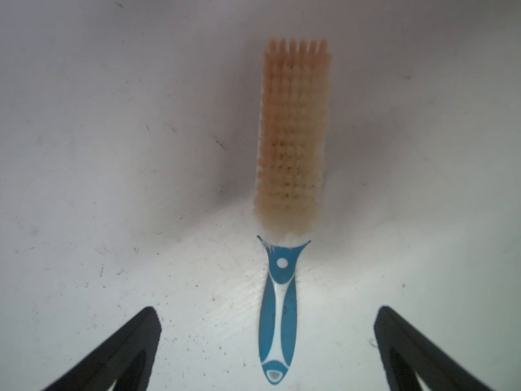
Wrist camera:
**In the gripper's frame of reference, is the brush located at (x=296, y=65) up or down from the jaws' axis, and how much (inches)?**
4 in up

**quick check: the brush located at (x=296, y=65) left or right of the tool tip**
right

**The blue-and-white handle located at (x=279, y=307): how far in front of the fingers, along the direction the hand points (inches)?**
1 in

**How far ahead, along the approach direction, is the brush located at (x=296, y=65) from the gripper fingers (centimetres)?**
4 cm

